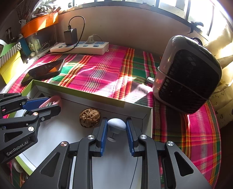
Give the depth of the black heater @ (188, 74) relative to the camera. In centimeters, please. 9.6 cm
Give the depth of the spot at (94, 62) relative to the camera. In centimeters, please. 23.4 cm
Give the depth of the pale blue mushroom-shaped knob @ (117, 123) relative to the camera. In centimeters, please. 10.5 cm
